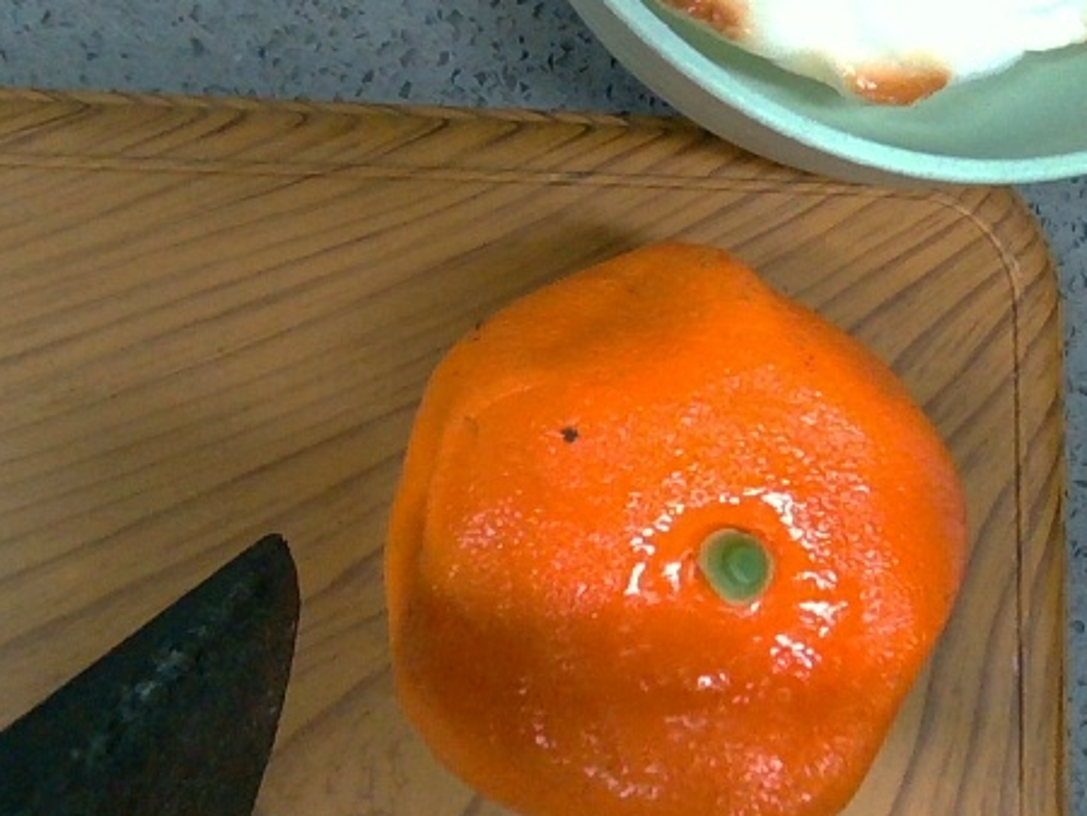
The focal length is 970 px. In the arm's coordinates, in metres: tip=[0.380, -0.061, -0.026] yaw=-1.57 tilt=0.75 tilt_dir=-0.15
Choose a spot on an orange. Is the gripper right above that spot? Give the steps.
Orange: pixel (677, 544)
Spot straight below the gripper: (699, 574)
Gap right in the picture ~ -0.004 m
Gap up in the picture ~ 0.003 m
Picture right, in the arm's axes = (cos(yaw), sin(yaw)) = (cos(-1.57), sin(-1.57)) = (0.001, -1.000)
Picture up, in the arm's axes = (-sin(yaw), cos(yaw)) = (1.000, 0.001)
Move = gap right * picture right + gap up * picture up = -0.004 * (0.001, -1.000) + 0.003 * (1.000, 0.001) = (0.003, 0.004) m
Target = tip + move = (0.380, -0.061) + (0.003, 0.004) = (0.383, -0.057) m
Length of the move = sqrt(0.003**2 + 0.004**2) = 0.005 m
Lined up (within 0.02 m)? 0.005 < 0.02, so yes
